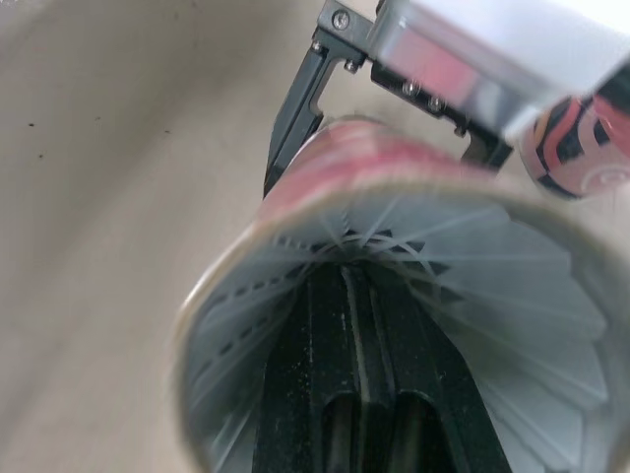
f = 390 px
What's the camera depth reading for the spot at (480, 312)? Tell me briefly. Looks like 80 millimeters.
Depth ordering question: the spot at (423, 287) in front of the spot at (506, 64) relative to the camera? No
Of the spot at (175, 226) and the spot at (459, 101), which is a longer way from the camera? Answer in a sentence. The spot at (175, 226) is further.
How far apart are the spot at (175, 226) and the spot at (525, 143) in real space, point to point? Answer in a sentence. I'd say 222 millimeters.
